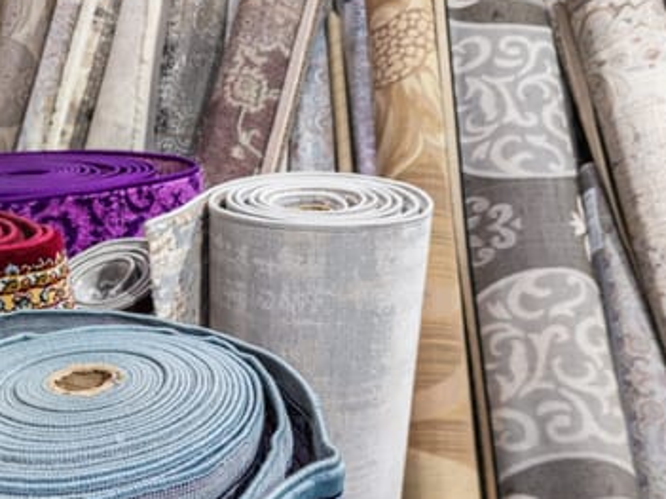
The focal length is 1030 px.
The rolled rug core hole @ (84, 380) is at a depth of 1.00 m.
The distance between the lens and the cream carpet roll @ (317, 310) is 1.31 m.
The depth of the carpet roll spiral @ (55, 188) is 1.44 m.
